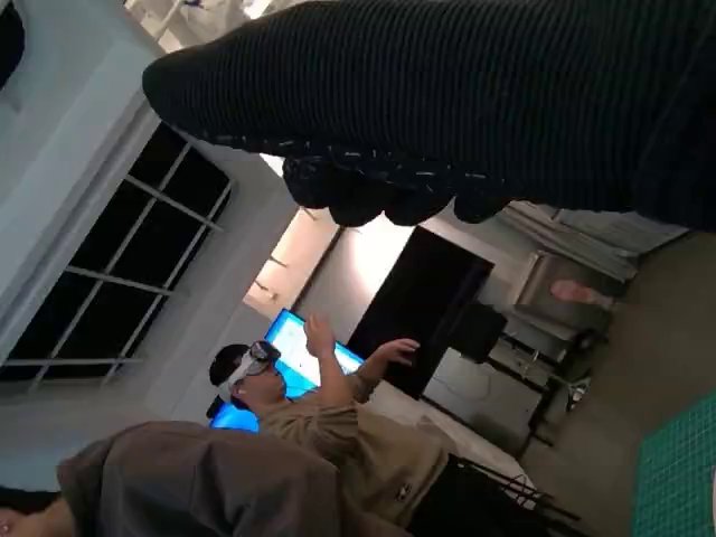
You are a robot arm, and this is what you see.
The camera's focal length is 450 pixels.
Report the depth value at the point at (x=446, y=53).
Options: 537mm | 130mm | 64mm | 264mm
64mm
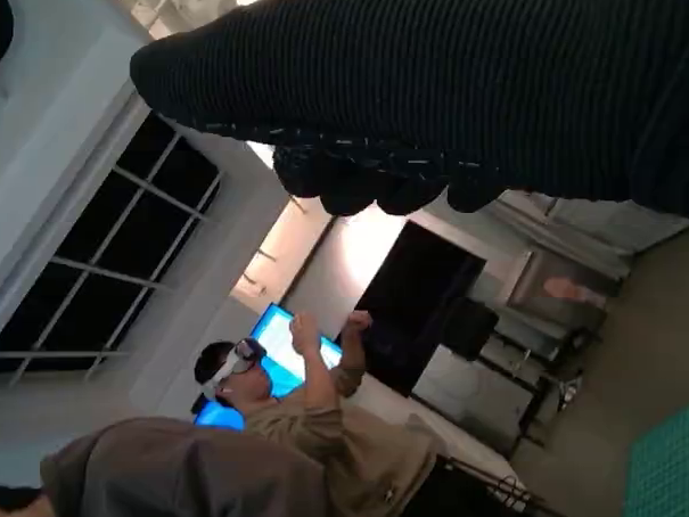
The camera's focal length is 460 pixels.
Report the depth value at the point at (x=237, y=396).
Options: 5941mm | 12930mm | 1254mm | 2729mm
1254mm
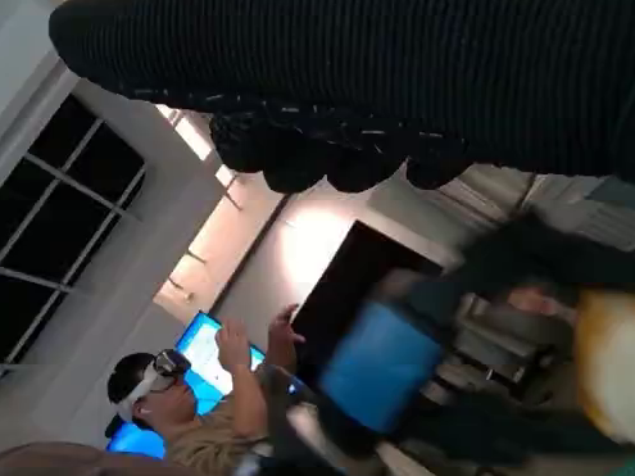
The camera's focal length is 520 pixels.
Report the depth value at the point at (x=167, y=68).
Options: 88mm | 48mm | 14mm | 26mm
88mm
